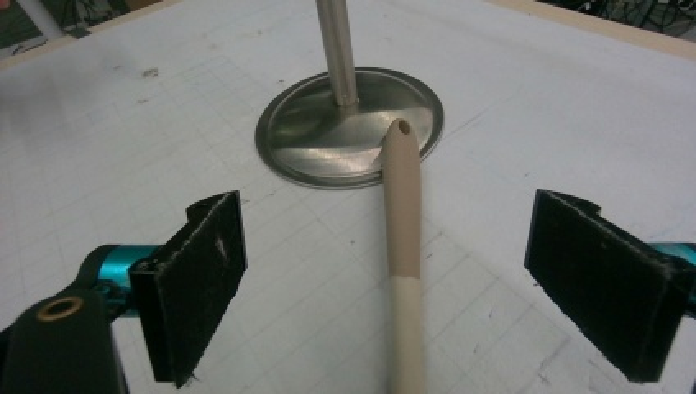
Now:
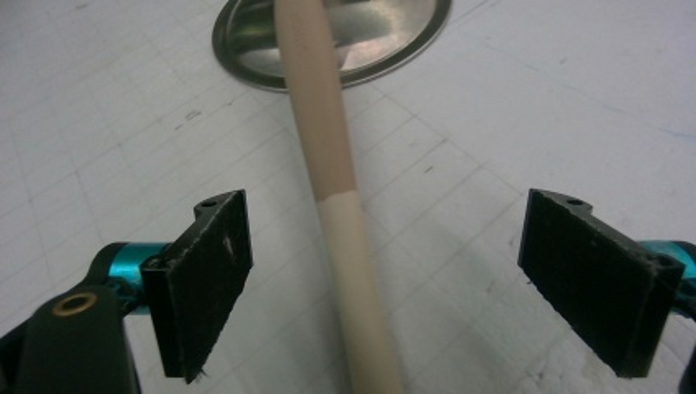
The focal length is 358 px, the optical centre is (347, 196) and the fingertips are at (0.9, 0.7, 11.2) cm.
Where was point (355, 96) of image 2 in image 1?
[371, 194]
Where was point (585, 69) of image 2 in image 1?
[542, 182]
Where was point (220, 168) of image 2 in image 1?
[264, 248]
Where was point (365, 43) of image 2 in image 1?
[378, 151]
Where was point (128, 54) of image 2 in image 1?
[185, 146]
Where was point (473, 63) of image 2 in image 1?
[461, 172]
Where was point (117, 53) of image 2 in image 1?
[175, 144]
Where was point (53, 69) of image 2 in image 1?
[121, 155]
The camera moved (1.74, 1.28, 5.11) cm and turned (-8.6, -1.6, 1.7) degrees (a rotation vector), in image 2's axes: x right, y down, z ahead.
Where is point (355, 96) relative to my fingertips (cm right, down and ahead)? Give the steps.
Match in image 1: (371, 194)
Lens distortion: small
With the camera's turn undone = (371, 194) rotated by (8.6, 1.6, -1.7) degrees = (381, 139)
Disparity in y = 139 - 96 = 43 px
Pixels from centre = 139 - 196 = -57 px
Depth = (focal length * move down - pixels from centre * move ahead) / disparity = (358 * 1.28 - (-57) * 5.11) / 43 = (458.24 - (-291.27)) / 43 = 749.51 / 43 = 17.4 cm
Right of the camera = (x - centre x) * depth / focal length = (355 - 347) * 17.4 / 358 = 0.4 cm
Down from the camera = (y - centre y) * depth / focal length = (96 - 196) * 17.4 / 358 = -4.9 cm
From the fingertips = (right, down, depth) - fingertips = (0.4, -4.9, 17.4) - (0.9, 0.7, 11.2) = (-0.5, -5.6, 6.2) cm
If I closed now, would that point be between the fingertips? no
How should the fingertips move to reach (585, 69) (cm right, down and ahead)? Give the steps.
Match in image 1: (542, 182)
Lens distortion: small
With the camera's turn undone = (542, 182) rotated by (8.6, 1.6, -1.7) degrees = (558, 121)
Disparity in y = 121 - 69 = 52 px
Pixels from centre = 121 - 196 = -75 px
Depth = (focal length * move down - pixels from centre * move ahead) / disparity = (358 * 1.28 - (-75) * 5.11) / 52 = (458.24 - (-383.25)) / 52 = 841.49 / 52 = 16.2 cm
Right of the camera = (x - centre x) * depth / focal length = (585 - 347) * 16.2 / 358 = 10.8 cm
Down from the camera = (y - centre y) * depth / focal length = (69 - 196) * 16.2 / 358 = -5.7 cm
From the fingertips = (right, down, depth) - fingertips = (10.8, -5.7, 16.2) - (0.9, 0.7, 11.2) = (9.9, -6.4, 5.0) cm
If I closed now, would that point be between the fingertips? no
